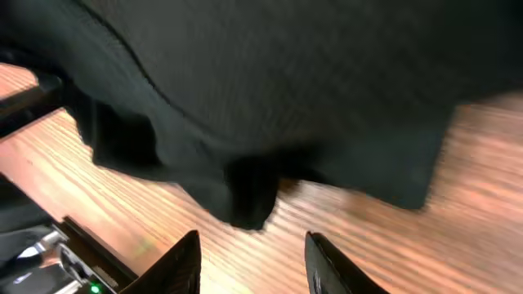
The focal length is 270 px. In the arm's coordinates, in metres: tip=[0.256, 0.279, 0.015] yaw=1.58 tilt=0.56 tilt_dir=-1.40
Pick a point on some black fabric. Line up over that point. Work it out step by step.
Black fabric: pixel (239, 94)
Going straight down, the gripper lands at: (293, 198)
Offset right in the image ≈ -0.023 m
Offset up in the image ≈ 0.045 m
Image right, in the arm's axes = (cos(yaw), sin(yaw)) = (cos(1.58), sin(1.58)) = (-0.009, 1.000)
Image up, in the arm's axes = (-sin(yaw), cos(yaw)) = (-1.000, -0.009)
Move = offset right × image right + offset up × image up = -0.023 × (-0.009, 1.000) + 0.045 × (-1.000, -0.009) = (-0.045, -0.023) m
Target = tip + move = (0.256, 0.279) + (-0.045, -0.023) = (0.211, 0.256) m
Length of the move = √((-0.045)² + (-0.023)²) = 0.051 m
Lined up before moving (within 0.02 m)? 0.051 ≥ 0.02, so no
